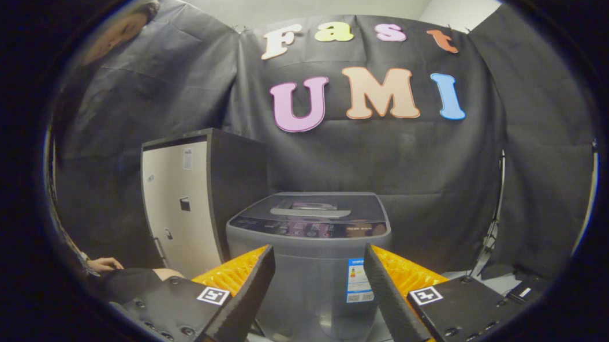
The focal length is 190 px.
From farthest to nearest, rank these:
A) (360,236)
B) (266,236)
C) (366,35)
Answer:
(366,35) > (266,236) > (360,236)

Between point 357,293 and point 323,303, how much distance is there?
9.1cm

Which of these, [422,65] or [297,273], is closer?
[297,273]

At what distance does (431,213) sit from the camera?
2.251 feet

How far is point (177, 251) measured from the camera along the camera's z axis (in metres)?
0.455

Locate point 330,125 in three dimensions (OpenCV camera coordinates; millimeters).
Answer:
(109, -228, 794)

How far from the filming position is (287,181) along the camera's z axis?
893 mm

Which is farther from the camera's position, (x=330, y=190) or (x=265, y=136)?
(x=265, y=136)

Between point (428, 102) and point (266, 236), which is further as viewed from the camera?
point (428, 102)

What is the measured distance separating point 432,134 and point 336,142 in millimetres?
433

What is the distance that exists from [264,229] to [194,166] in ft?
0.774

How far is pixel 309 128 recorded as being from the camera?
2.724 feet

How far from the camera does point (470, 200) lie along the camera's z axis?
24.79 inches

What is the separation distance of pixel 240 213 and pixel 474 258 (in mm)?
1246

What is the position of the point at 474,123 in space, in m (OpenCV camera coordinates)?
(0.786, -0.267, 0.589)

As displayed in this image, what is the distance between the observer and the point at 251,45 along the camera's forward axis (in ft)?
3.036

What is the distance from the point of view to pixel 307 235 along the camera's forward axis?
360mm

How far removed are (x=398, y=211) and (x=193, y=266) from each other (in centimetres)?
82.5

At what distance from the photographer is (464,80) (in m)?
0.578

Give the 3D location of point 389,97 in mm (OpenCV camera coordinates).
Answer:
(351, -365, 689)

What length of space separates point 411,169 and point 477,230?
600mm

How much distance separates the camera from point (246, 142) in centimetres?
53.7

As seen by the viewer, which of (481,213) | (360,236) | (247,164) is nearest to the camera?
(360,236)
